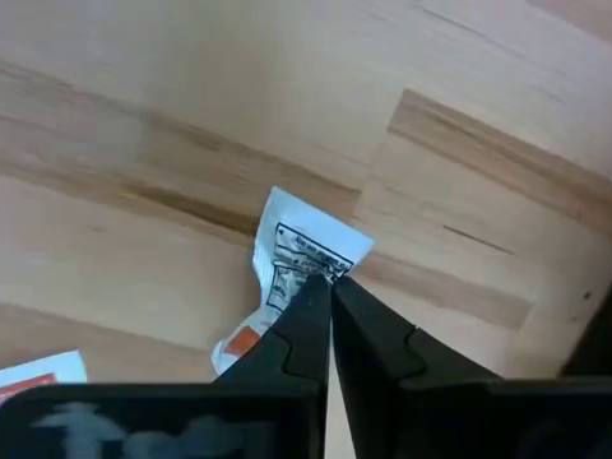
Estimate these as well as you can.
Question: Can you tell how far the white-red sachet at pixel (300, 259) is from the camera? [cm] Number only.
Answer: 11.1

Question: How far into the scene is the surface at (370, 319), counting from the camera? [cm] Number only.
Answer: 7.9

Question: Please report how much more distance separates the camera from the surface at (445, 251) than from the surface at (170, 36). [cm] Number only.
Answer: 2.8

Question: Please verify whether the lens is less than 30 cm from the surface at (114, 360). Write 1 for yes and 0 for no.
Answer: 1

Question: How far is the surface at (380, 297) from me, looking through this camera? [cm] Number only.
Answer: 12.1

Question: What is the depth separation between the surface at (121, 24) and the surface at (324, 258), the farther of the two? [cm] Number only.
Answer: 2.3

Question: How far apart, point to point, are the white-red sachet at pixel (300, 259) and the surface at (370, 319)? [cm] Number only.
Answer: 3.6

